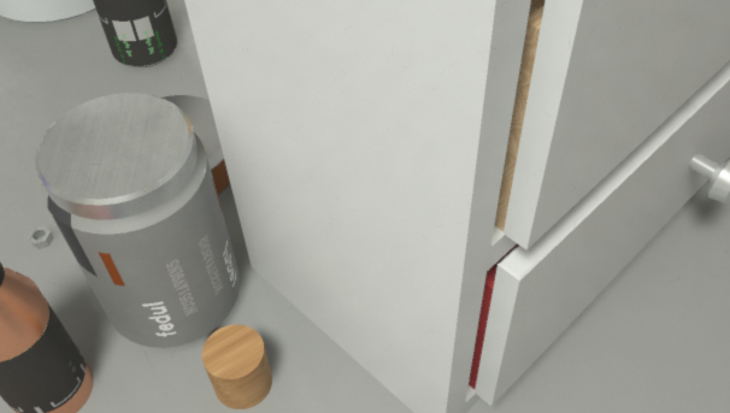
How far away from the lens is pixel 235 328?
0.43m

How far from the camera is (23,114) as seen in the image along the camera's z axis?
603mm

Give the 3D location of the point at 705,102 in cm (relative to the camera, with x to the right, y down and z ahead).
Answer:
(17.3, -5.3, 38.9)

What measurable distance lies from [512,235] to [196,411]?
231 millimetres

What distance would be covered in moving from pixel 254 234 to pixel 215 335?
0.07 metres

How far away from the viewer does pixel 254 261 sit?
495 mm

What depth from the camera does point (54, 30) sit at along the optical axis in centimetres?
66.8

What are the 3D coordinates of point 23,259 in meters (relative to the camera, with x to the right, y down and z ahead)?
(-0.223, 0.035, 0.516)

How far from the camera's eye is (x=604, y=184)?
35.6cm

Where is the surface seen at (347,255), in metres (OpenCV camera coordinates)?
(-0.008, 0.024, 0.378)

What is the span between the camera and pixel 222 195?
1.791 feet

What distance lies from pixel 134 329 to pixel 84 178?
0.373 feet

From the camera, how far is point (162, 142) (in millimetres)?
388

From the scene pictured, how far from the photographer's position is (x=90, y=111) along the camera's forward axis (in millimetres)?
404

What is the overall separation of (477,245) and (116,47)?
1.391 ft

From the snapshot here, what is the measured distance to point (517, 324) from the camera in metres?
0.36

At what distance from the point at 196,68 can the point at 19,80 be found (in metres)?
0.14
